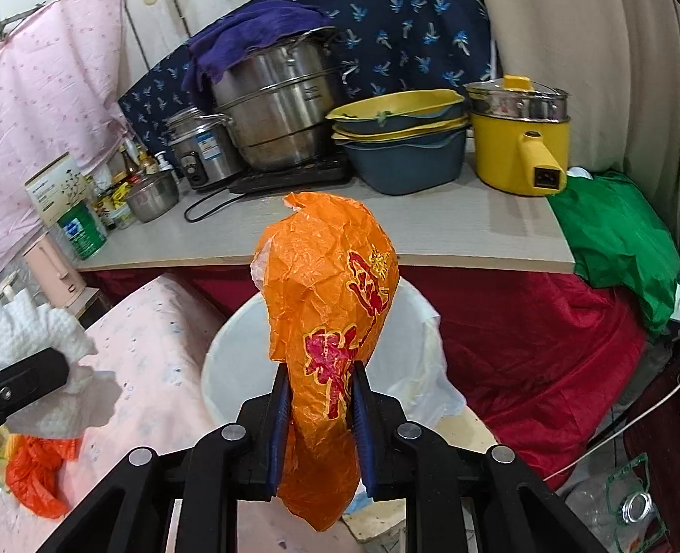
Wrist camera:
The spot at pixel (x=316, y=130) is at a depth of 0.56 metres.
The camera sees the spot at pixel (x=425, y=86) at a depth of 0.63 metres.
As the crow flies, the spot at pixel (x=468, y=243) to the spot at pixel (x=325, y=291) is 0.29 metres.
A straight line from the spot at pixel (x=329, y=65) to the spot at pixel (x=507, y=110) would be 0.35 metres long.
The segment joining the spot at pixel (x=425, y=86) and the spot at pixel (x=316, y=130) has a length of 0.32 metres.
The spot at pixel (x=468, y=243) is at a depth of 0.34 metres.
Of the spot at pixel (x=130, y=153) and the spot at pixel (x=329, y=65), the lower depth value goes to the spot at pixel (x=329, y=65).
